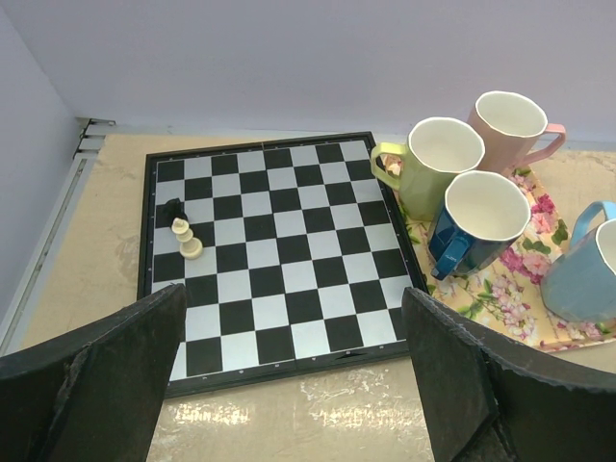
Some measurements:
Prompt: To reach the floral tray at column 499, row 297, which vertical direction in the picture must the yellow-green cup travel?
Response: Down

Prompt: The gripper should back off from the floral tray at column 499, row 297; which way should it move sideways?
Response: Left

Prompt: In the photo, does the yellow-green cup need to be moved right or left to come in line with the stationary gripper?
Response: Left

